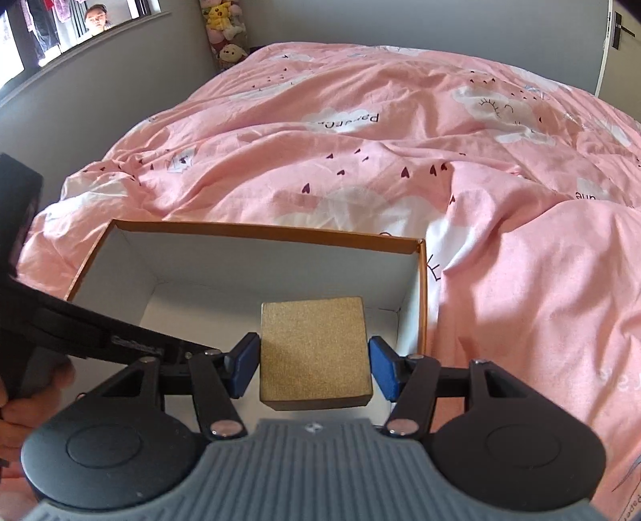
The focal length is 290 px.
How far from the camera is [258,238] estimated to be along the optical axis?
0.790 feet

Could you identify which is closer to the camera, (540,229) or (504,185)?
(540,229)

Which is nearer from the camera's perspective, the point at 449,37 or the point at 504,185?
the point at 504,185

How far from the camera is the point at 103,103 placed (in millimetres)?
1088

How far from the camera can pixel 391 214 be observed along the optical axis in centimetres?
32.6

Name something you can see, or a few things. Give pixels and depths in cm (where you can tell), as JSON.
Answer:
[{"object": "gold cube box", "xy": [315, 354], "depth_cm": 13.1}, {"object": "window", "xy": [60, 36]}, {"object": "pink duvet", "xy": [440, 140], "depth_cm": 43.1}]

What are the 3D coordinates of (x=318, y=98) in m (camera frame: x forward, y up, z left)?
(0.561, 0.361, -0.006)

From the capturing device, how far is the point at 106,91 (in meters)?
1.075

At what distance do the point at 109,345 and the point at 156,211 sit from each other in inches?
14.36

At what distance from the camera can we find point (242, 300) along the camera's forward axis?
1.062 ft

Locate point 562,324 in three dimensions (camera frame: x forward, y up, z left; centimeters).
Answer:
(18.6, -4.6, -20.8)

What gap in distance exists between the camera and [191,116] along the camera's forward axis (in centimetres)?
59.3

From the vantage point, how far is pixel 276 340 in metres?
0.137

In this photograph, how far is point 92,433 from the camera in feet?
0.145

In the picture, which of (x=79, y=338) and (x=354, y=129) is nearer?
(x=79, y=338)

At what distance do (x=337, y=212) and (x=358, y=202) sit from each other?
0.027 m

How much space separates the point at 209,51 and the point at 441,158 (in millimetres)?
2110

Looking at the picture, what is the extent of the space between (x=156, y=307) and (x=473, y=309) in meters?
0.354
